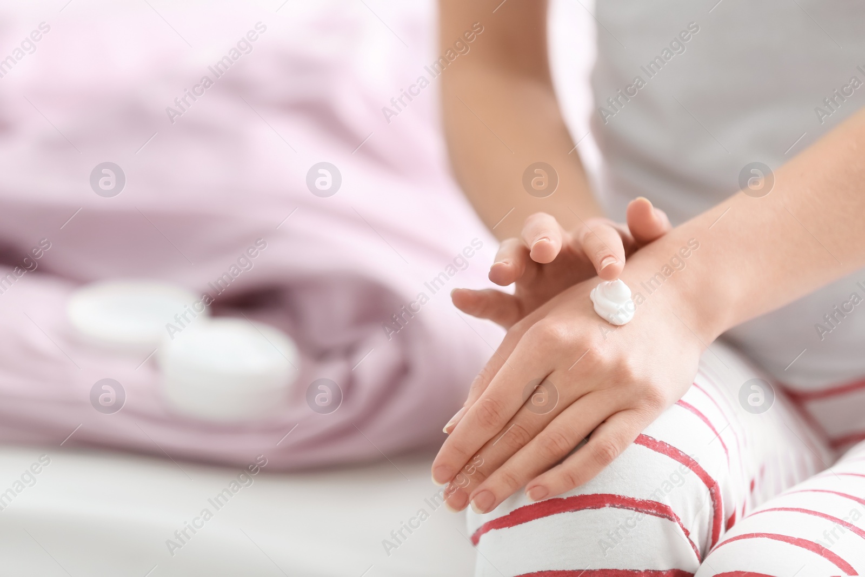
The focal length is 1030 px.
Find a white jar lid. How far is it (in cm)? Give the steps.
Pixel: (227, 370)
Opposite edges: (162, 372), (298, 365)
Apparent size = sqrt((298 - 162)**2 + (372 - 365)**2) = 136 px
True size ~ 7.5 cm
Depth = focal length * true size / apparent size = 1030 * 7.5 / 136 = 56.8 cm
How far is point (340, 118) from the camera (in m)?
0.74
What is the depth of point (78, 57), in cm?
76.2
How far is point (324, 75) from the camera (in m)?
0.76
